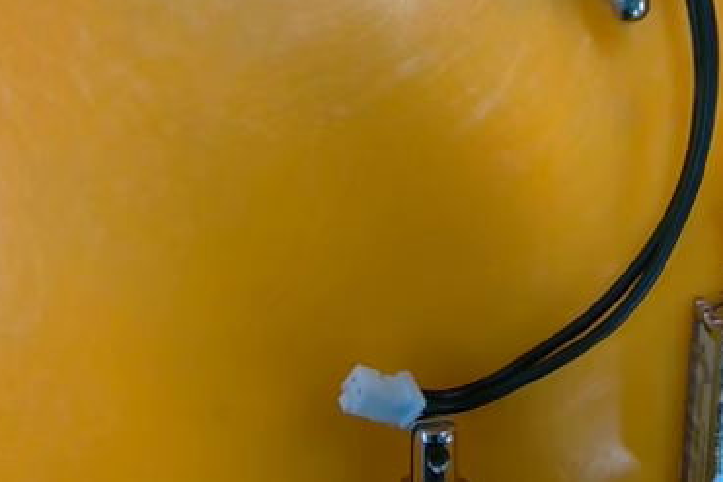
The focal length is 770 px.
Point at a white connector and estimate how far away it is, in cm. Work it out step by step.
Location: (380, 395)
Opposite edges: (341, 387), (425, 404)
Size in the image = sqrt((425 - 341)**2 + (404 - 387)**2) = 86 px
Physical size ~ 1.1 cm
Depth = focal length * physical size / size in the image = 770 * 1.1 / 86 = 9.8 cm
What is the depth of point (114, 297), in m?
0.092
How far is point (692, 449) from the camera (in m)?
0.098
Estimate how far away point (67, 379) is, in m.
0.095
